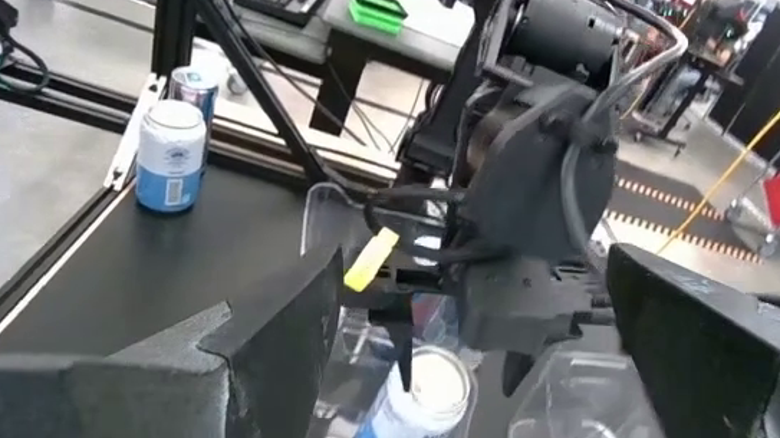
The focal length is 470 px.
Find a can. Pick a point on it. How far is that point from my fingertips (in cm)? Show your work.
Where the fingertips would meet: pixel (475, 264), depth ≈ 10.9 cm
Can: pixel (173, 129), depth ≈ 50.0 cm
Ahead = object depth − fingertip depth = 50.0 − 10.9 = 39.1 cm
Right of the fingertips ≈ -28.7 cm
Down from the fingertips ≈ -7.7 cm
Straight-line distance = √(ahead² + right² + down²) = √(39.1² + (-28.7)² + (-7.7)²) = 49.1 cm
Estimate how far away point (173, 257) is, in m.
0.510
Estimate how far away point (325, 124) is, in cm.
106.7
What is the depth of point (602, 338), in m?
0.668
